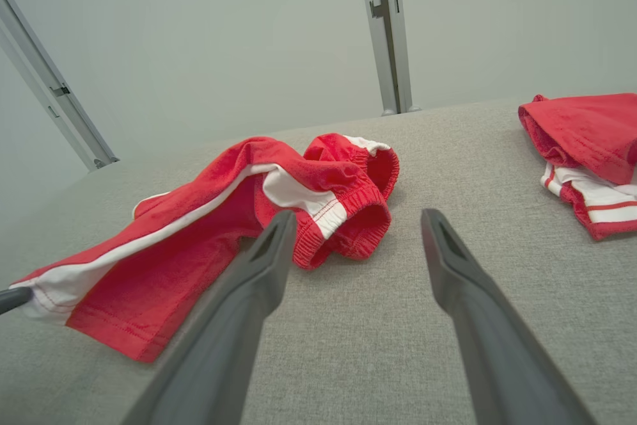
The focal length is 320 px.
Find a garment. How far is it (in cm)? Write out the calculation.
Pixel: (121, 291)
Edge pixels: (52, 321), (396, 155)
Apparent size = sqrt((396 - 52)^2 + (321 - 155)^2) = 382 px
Real size: about 28.3 cm
Distance = focal length * real size / apparent size = 320 * 28.3 / 382 = 23.7 cm
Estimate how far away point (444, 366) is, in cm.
18.2
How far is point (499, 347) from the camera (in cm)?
6.4
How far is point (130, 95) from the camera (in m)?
0.958
